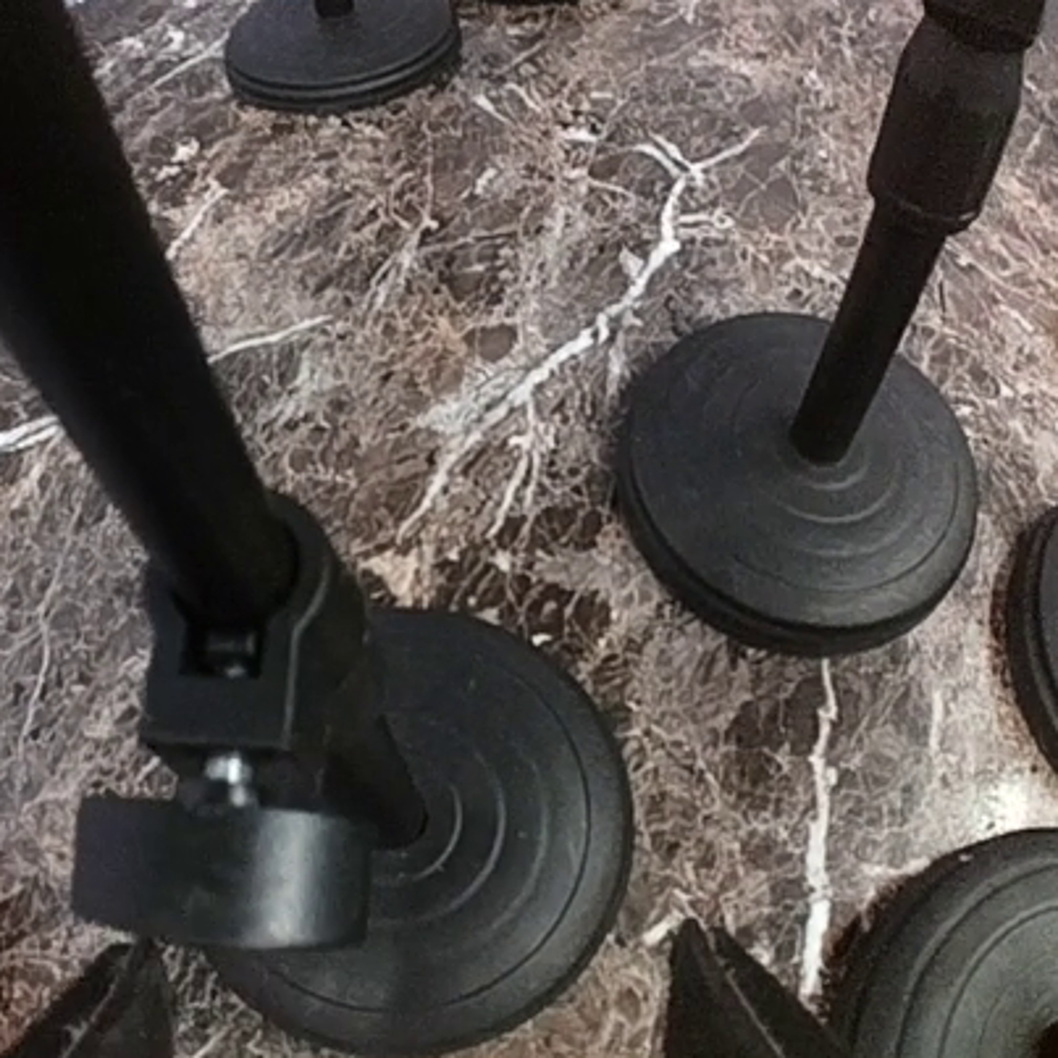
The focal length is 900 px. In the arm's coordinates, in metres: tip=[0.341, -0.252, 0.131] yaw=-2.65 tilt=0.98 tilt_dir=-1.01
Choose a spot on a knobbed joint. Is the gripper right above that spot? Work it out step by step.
Knobbed joint: at (237, 781)
Going straight down, the gripper lands at: (471, 993)
Error right in the picture ≈ -0.013 m
Error up in the picture ≈ 0.017 m
Picture right, in the arm's axes = (cos(yaw), sin(yaw)) = (cos(-2.65), sin(-2.65)) = (-0.882, -0.472)
Picture up, in the arm's axes = (-sin(yaw), cos(yaw)) = (0.472, -0.882)
Move = error right × picture right + error up × picture up = -0.013 × (-0.882, -0.472) + 0.017 × (0.472, -0.882) = (0.019, -0.009) m
Target = tip + move = (0.341, -0.252) + (0.019, -0.009) = (0.360, -0.261) m
Length of the move = √(0.019² + (-0.009)²) = 0.021 m
Lined up (within 0.02 m)? 0.021 ≥ 0.02, so no
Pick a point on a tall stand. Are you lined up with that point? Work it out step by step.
Tall stand: at (53, 269)
Going straight down, the gripper lands at: (471, 993)
Error right in the picture ≈ -0.010 m
Error up in the picture ≈ 0.032 m
Picture right, in the arm's axes = (cos(yaw), sin(yaw)) = (cos(-2.65), sin(-2.65)) = (-0.882, -0.472)
Picture up, in the arm's axes = (-sin(yaw), cos(yaw)) = (0.472, -0.882)
Move = error right × picture right + error up × picture up = -0.010 × (-0.882, -0.472) + 0.032 × (0.472, -0.882) = (0.024, -0.024) m
Target = tip + move = (0.341, -0.252) + (0.024, -0.024) = (0.365, -0.276) m
Length of the move = √(0.024² + (-0.024)²) = 0.034 m
Lined up (within 0.02 m)? 0.034 ≥ 0.02, so no
